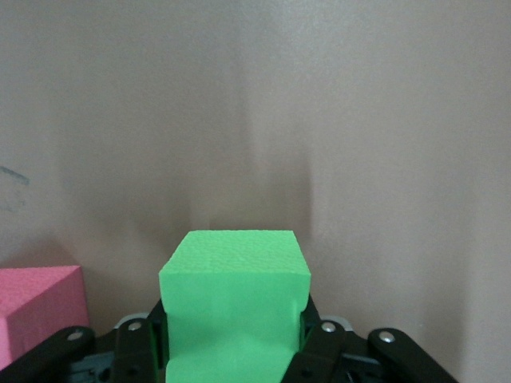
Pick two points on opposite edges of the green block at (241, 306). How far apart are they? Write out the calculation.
Real size ≈ 5.7 cm
Edge pixels: (164, 306), (304, 306)
Size in the image = 304 − 164 = 140 px
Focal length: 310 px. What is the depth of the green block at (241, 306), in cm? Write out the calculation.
Depth = focal length × real size ÷ size in the image = 310 × 5.7 ÷ 140 = 12.6 cm
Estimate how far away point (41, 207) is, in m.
0.182
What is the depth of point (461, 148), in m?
0.182
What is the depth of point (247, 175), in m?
0.182
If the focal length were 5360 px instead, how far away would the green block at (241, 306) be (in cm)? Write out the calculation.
Depth = focal length × real size ÷ size in the image = 5360 × 5.7 ÷ 140 = 218.2 cm
